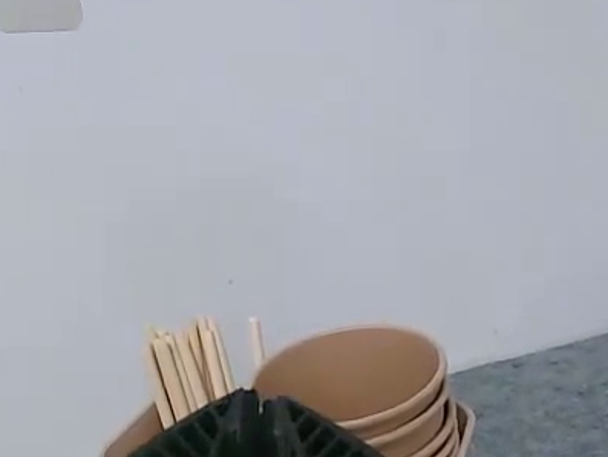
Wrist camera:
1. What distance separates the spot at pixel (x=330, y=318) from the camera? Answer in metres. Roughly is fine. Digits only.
0.58
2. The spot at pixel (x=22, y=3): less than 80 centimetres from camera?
Yes
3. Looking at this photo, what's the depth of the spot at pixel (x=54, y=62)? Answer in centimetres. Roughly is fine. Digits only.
47
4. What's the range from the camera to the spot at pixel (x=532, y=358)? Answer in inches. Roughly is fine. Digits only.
25
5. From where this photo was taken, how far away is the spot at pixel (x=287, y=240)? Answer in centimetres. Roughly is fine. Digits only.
55
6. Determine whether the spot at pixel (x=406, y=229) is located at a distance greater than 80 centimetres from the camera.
No
